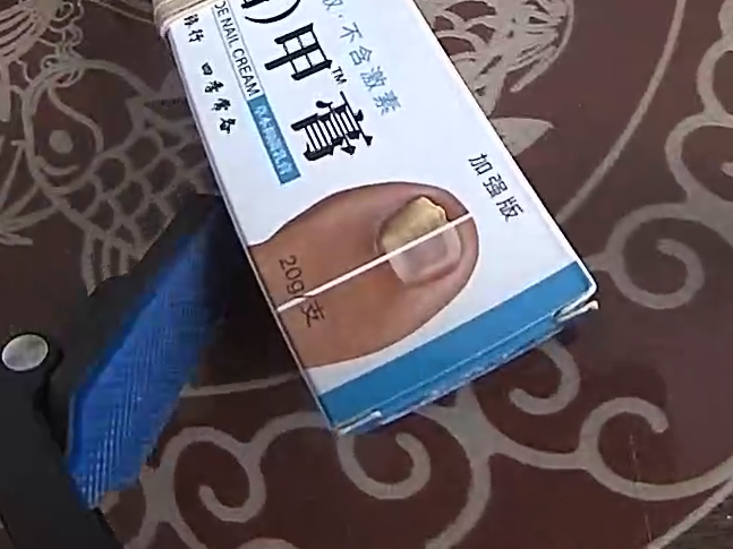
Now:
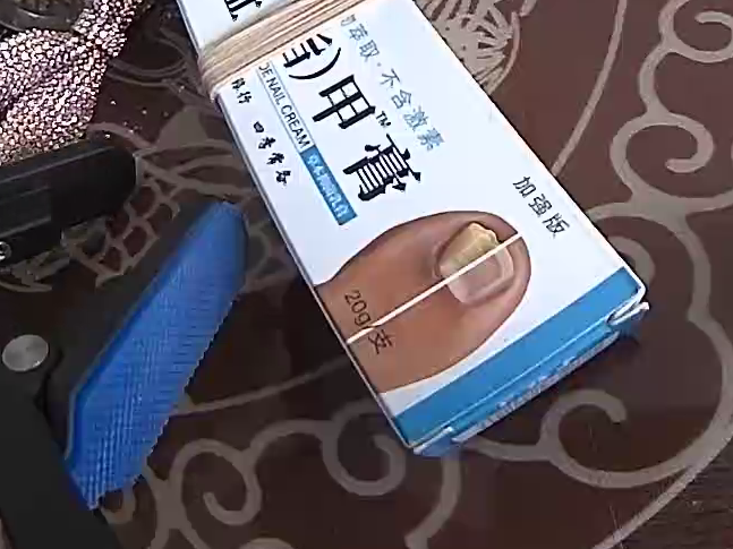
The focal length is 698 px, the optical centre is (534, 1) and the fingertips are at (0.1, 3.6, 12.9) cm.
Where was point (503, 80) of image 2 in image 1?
[555, 60]
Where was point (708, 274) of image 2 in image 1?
out of view
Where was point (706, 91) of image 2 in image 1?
out of view
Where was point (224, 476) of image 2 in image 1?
[224, 468]
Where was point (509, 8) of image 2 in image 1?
out of view
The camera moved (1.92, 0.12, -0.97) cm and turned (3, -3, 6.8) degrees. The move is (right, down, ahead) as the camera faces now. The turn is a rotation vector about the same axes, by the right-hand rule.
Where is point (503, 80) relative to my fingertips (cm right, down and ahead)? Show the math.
Same point in image 1: (555, 60)
Lens distortion: small
With the camera's turn undone = (555, 60) rotated by (-3, 3, -6.8) degrees = (601, 92)
Shift in x = 601 - 503 = 98 px
Pixels from centre = 601 - 534 = 67 px
Depth = (focal length · move right - pixels from centre · move ahead) / shift = (698 · 1.92 - 67 · (-0.97)) / 98 = (1340.16 - (-64.99)) / 98 = 1405.15 / 98 = 14.3 cm
Right of the camera = (x - centre x) · depth / focal length = (503 - 534) · 14.3 / 698 = -0.6 cm
Down from the camera = (y - centre y) · depth / focal length = (80 - 1) · 14.3 / 698 = 1.6 cm
Offset = (right, down, depth) - fingertips = (-0.6, 1.6, 14.3) - (0.1, 3.6, 12.9) = (-0.7, -2.0, 1.4) cm
Between the fingers? no
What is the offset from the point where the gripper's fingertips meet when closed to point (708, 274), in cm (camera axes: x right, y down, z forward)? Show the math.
Same point in image 1: out of view, so can't triangulate
Depth by eye ≈ 11.4 cm
Right of the camera ≈ 3.1 cm
Down from the camera ≈ 4.8 cm
Offset = (right, down, depth) - fingertips = (3.1, 4.8, 11.4) - (0.1, 3.6, 12.9) = (3.0, 1.2, -1.5) cm
Between the fingers? maybe
